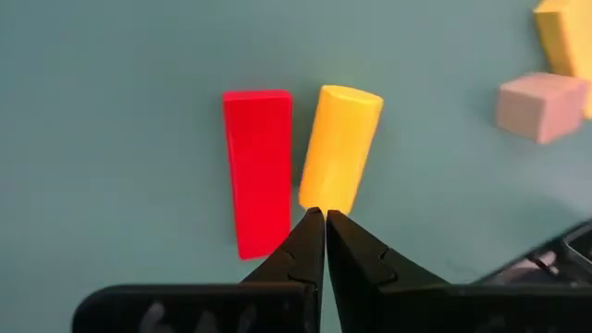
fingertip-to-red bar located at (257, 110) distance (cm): 5.3
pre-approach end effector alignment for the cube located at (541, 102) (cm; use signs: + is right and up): (12.0, 3.5)
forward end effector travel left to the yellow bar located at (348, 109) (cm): 3.6
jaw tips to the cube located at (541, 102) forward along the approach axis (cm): 6.6
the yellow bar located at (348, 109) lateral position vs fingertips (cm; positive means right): 1.1
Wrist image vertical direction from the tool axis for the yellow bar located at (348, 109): up
